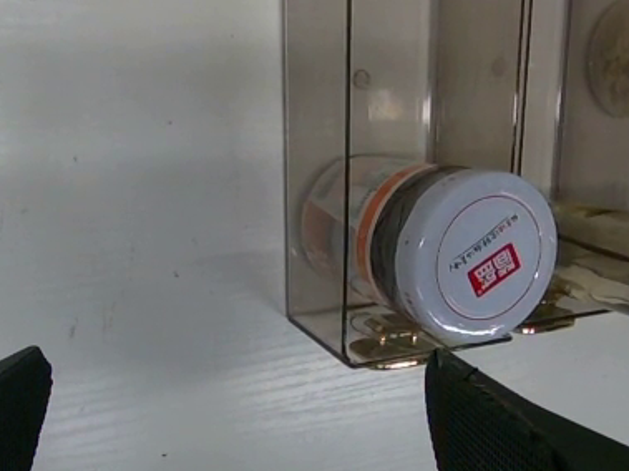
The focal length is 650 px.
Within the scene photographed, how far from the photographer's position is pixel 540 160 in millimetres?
361

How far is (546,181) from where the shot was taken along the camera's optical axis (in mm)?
365

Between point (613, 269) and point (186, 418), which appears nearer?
point (613, 269)

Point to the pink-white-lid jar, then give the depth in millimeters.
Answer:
(483, 254), 231 millimeters

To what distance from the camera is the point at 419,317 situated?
0.754 feet

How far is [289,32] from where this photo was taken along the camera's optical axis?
0.290 meters

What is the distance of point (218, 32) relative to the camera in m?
0.276

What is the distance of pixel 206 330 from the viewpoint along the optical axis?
293mm

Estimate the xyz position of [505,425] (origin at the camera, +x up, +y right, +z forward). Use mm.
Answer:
(-29, 28, 98)

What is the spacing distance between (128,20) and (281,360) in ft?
0.543

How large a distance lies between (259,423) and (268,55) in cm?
17.2

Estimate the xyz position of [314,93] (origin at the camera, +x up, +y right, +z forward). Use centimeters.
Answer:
(6.3, -0.1, 30.0)

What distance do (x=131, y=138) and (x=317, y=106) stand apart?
8.5 centimetres

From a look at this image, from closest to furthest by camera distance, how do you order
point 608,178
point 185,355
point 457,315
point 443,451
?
point 443,451, point 457,315, point 185,355, point 608,178

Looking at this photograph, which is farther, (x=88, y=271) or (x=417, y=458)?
(x=417, y=458)

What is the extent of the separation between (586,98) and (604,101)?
0.014 metres

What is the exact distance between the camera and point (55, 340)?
265 mm

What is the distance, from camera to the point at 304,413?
0.322 metres
